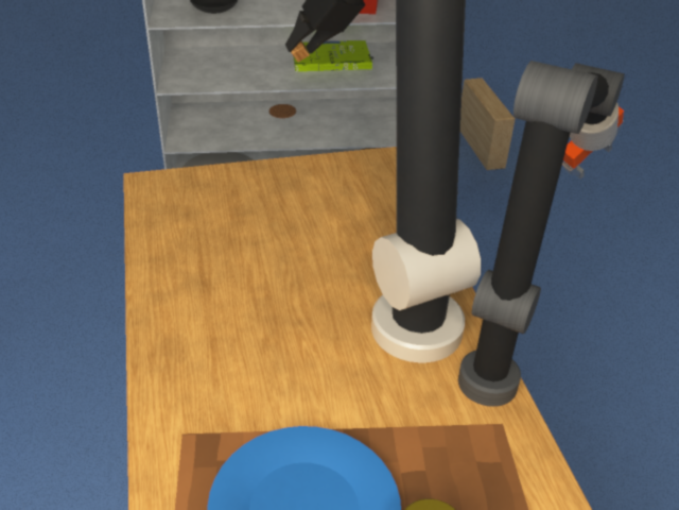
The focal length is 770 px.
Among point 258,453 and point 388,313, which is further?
point 388,313

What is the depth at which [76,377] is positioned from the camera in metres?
1.928

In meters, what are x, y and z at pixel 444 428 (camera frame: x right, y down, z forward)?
(0.138, 0.230, 1.035)

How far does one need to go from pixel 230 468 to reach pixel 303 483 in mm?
93

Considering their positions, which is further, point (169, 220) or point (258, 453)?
point (169, 220)

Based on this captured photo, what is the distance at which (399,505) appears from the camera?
36.46 inches

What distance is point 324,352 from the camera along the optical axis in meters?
1.139

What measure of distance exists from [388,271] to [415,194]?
0.422ft

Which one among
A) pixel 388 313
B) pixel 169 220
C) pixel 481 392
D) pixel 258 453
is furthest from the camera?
pixel 169 220

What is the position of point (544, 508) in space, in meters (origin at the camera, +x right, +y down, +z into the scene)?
(0.248, 0.307, 0.951)

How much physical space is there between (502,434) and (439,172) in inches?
13.95

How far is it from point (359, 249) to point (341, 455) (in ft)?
1.431

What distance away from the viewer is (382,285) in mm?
1109

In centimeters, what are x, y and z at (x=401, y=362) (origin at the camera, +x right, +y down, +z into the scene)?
(9.0, 15.6, 112.8)

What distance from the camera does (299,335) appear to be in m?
1.164

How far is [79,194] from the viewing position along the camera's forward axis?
254.4 cm

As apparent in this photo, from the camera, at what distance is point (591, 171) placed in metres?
2.740

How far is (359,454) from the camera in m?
0.983

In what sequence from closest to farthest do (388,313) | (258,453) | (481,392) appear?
1. (258,453)
2. (481,392)
3. (388,313)

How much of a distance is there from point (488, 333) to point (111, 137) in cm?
216.1

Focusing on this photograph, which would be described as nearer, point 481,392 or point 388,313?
point 481,392

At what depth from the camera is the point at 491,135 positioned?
2.643 m

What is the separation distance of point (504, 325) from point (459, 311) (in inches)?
7.12
